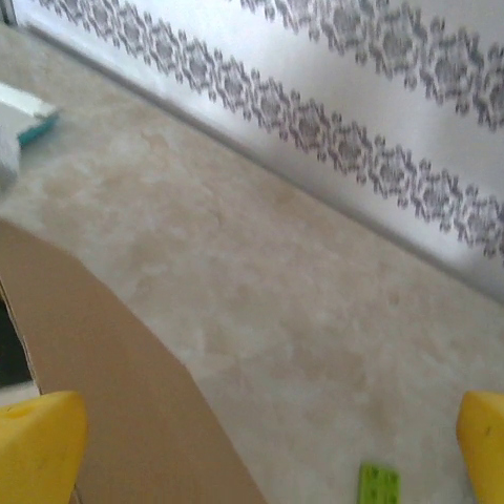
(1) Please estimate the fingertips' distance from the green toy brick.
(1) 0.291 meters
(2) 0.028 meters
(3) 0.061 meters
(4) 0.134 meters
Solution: 1
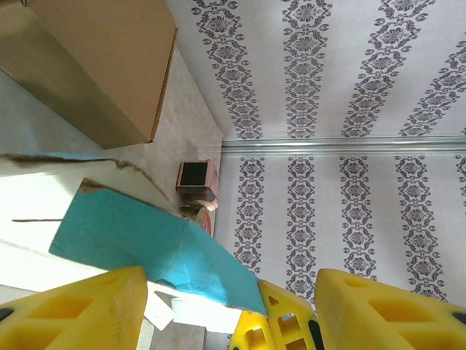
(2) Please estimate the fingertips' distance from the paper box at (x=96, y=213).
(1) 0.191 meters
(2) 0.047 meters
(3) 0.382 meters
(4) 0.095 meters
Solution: 2
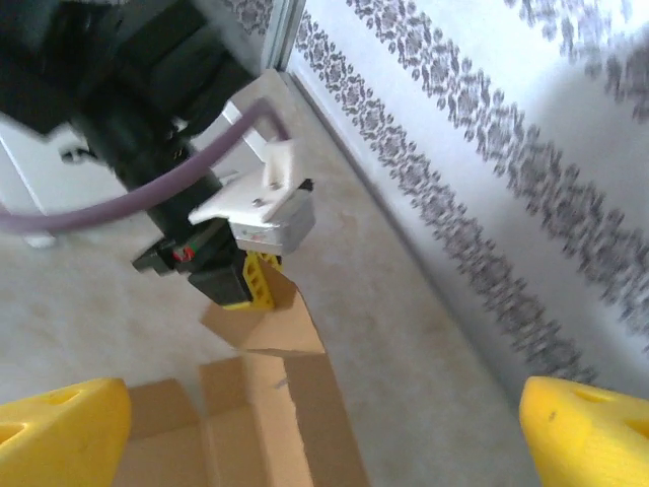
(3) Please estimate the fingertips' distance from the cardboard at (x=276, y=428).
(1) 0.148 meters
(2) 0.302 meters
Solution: 2
